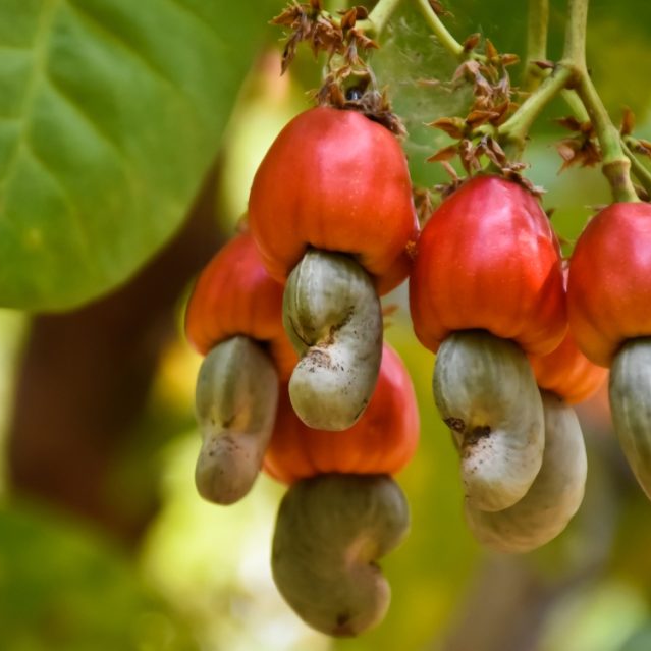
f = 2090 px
Longest visible extent of the green cashew nut at (332, 338)? Reply in plain English. Answer: The real-world length of the green cashew nut at (332, 338) comes to approximately 1.3 inches.
Tell me the distance from the viewpoint to the cluster of cashew fruit at (483, 341). Reply in plain English. Answer: The cluster of cashew fruit at (483, 341) lies at roughly 15.8 inches from the camera.
How wide is the green cashew nut at (332, 338), so I know how far to open the claw? Reply in plain English. Answer: The green cashew nut at (332, 338) is roughly 0.7 inches across.
